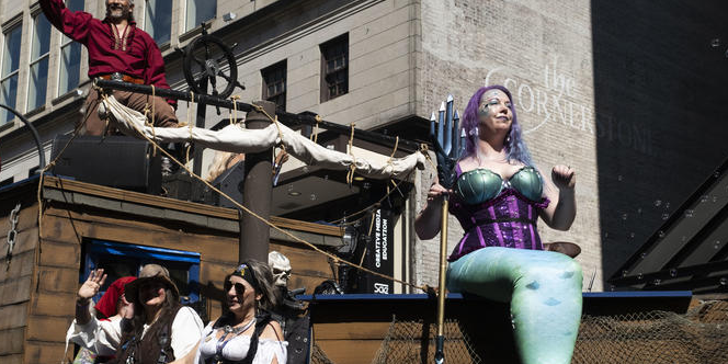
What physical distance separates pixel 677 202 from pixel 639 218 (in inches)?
63.0

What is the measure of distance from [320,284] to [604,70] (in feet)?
47.4

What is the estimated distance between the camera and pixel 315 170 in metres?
19.3

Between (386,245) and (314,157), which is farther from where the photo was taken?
(386,245)

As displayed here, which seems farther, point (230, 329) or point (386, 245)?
point (386, 245)

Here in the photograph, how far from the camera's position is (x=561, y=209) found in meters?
6.26

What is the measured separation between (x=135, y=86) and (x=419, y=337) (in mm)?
6073

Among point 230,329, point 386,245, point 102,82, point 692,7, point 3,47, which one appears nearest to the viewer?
point 230,329

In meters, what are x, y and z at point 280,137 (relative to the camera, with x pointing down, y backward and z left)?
(-0.52, -11.84, 0.98)

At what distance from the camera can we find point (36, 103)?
106 feet

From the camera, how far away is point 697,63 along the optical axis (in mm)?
26934

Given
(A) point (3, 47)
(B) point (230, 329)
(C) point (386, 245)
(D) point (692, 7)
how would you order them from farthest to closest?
(A) point (3, 47) > (D) point (692, 7) > (C) point (386, 245) > (B) point (230, 329)

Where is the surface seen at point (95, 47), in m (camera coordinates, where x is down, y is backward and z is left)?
(-1.51, -11.38, 3.01)

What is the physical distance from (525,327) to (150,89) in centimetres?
691

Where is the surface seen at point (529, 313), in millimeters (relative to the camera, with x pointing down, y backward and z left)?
(663, -5174, -835)

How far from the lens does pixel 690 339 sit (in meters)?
5.64

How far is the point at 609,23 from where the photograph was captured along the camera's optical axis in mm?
24967

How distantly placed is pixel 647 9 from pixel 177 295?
812 inches

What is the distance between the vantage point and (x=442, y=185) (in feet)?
21.2

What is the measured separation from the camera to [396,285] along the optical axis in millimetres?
19919

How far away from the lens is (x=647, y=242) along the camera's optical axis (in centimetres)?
2068

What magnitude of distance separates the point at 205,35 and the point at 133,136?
1.98 metres

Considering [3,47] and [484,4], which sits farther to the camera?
[3,47]
